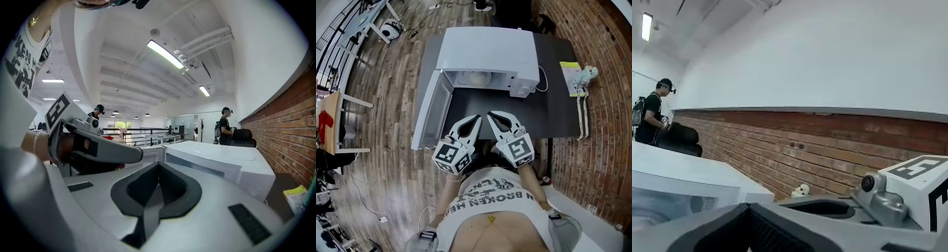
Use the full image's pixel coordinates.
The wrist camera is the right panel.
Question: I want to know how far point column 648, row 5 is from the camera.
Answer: 56.7 inches

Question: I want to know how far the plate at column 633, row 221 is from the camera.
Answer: 8.4 inches

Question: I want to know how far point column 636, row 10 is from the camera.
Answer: 70.3 inches

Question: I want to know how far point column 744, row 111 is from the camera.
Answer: 58.1 inches

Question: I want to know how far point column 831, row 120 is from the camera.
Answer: 37.3 inches

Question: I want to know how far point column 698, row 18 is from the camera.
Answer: 84.6 inches

